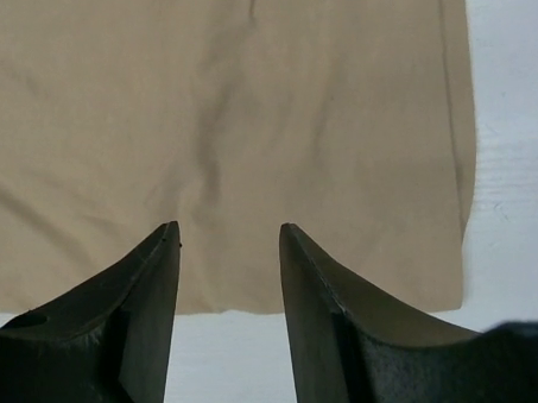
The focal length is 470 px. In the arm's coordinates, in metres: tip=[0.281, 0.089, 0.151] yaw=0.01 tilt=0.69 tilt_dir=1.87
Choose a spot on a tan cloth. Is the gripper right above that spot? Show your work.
Tan cloth: pixel (87, 63)
Where the gripper would land: (284, 155)
Offset right in the picture ~ -0.124 m
Offset up in the picture ~ 0.055 m
Picture right, in the arm's axes = (cos(yaw), sin(yaw)) = (cos(0.01), sin(0.01)) = (1.000, 0.010)
Picture up, in the arm's axes = (-sin(yaw), cos(yaw)) = (-0.010, 1.000)
Move = offset right * picture right + offset up * picture up = -0.124 * (1.000, 0.010) + 0.055 * (-0.010, 1.000) = (-0.125, 0.054) m
Goal = tip + move = (0.281, 0.089) + (-0.125, 0.054) = (0.156, 0.143) m
Length of the move = sqrt((-0.125)**2 + 0.054**2) = 0.136 m
Lined up (within 0.02 m)? 0.136 >= 0.02, so no
